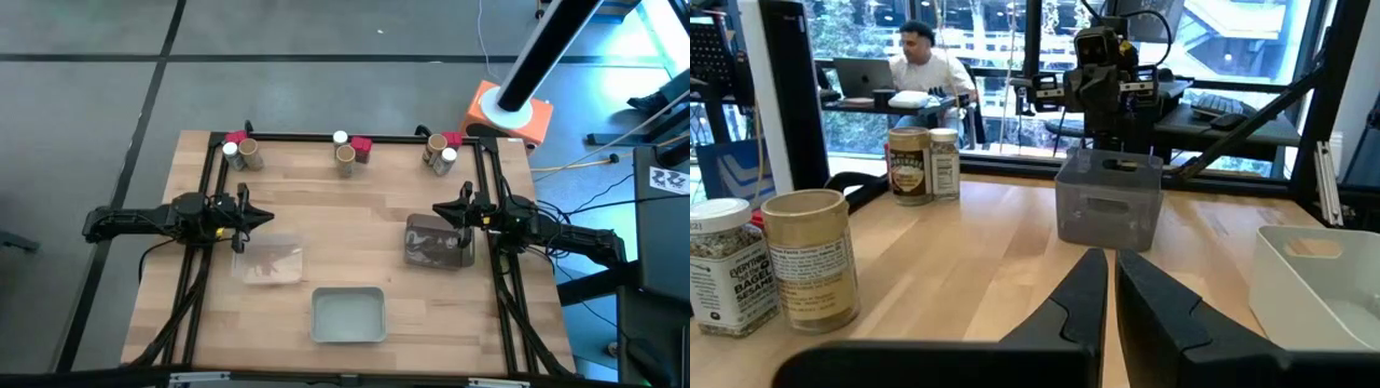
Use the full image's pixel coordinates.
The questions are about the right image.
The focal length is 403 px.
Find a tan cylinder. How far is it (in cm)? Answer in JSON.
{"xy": [812, 258], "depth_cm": 31.4}
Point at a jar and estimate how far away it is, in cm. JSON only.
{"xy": [717, 268], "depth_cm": 30.7}
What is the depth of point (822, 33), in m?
3.13
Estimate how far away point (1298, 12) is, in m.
3.14
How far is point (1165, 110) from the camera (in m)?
1.13
